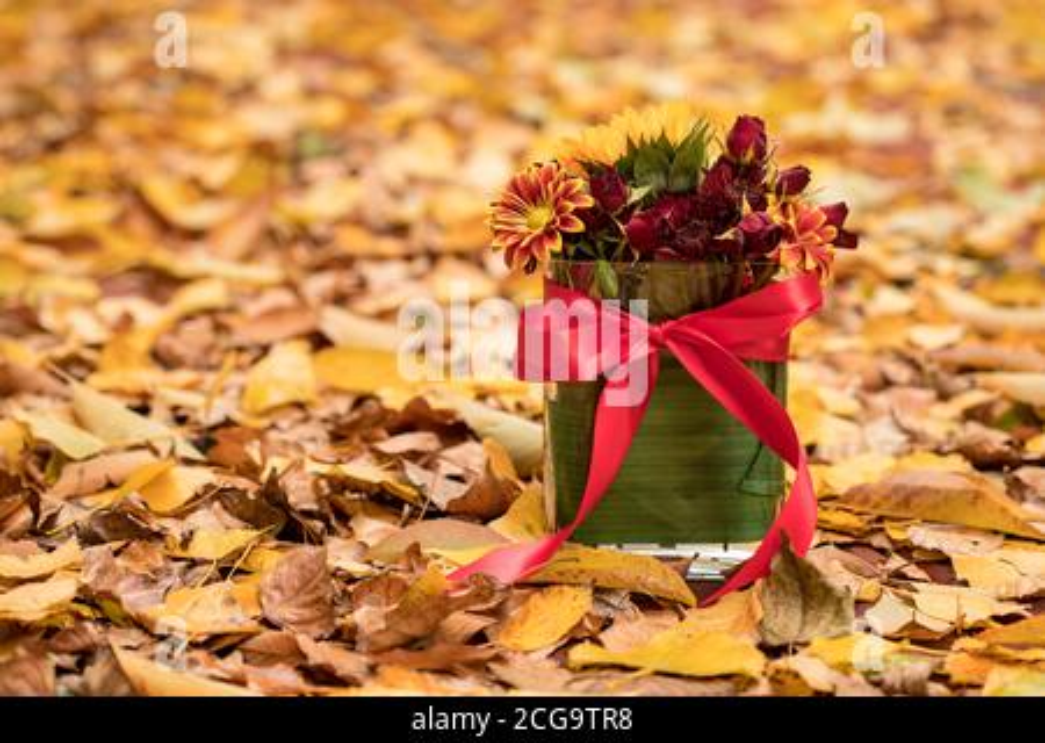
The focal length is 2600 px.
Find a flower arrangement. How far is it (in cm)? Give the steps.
Pixel: (667, 198)
Endpoints: (505, 193), (844, 207)
Size in pixels = sqrt((844 - 505)^2 + (207 - 193)^2) = 339 px
Physical size ≈ 14.2 cm
Depth = focal length * physical size / size in pixels = 2600 * 14.2 / 339 = 108.9 cm
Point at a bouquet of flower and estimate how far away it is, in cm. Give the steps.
Pixel: (686, 328)
Endpoints: (667, 105), (676, 551)
Size in pixels = sqrt((676 - 667)^2 + (551 - 105)^2) = 446 px
Physical size ≈ 18.7 cm
Depth = focal length * physical size / size in pixels = 2600 * 18.7 / 446 = 109.0 cm
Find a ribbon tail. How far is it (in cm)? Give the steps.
Pixel: (769, 433)
Endpoints: (716, 342), (797, 553)
Size in pixels = sqrt((797 - 716)^2 + (553 - 342)^2) = 226 px
Physical size ≈ 9.4 cm
Depth = focal length * physical size / size in pixels = 2600 * 9.4 / 226 = 108.1 cm
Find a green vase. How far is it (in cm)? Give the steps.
Pixel: (674, 430)
Endpoints: (651, 263), (676, 546)
Size in pixels = sqrt((676 - 651)^2 + (546 - 263)^2) = 284 px
Physical size ≈ 12.1 cm
Depth = focal length * physical size / size in pixels = 2600 * 12.1 / 284 = 110.8 cm
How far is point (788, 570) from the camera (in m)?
1.050
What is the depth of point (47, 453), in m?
1.264
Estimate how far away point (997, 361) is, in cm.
142.8
